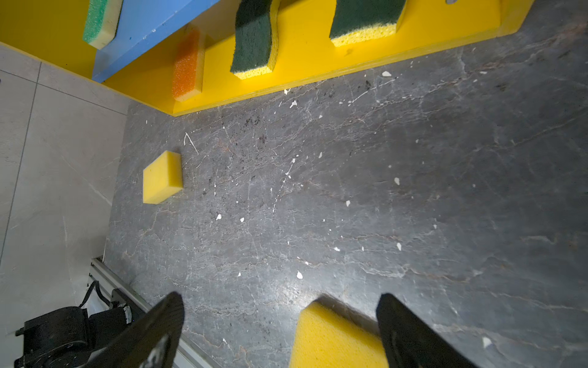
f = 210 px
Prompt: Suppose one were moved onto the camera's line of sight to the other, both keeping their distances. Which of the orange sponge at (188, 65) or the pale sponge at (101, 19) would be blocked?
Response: The orange sponge.

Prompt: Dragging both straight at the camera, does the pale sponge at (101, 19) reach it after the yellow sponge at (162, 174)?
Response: No.

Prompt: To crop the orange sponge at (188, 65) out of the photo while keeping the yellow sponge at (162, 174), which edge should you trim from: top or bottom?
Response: Top.

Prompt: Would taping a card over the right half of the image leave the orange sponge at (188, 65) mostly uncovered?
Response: Yes.

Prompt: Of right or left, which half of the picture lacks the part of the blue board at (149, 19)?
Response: Right.

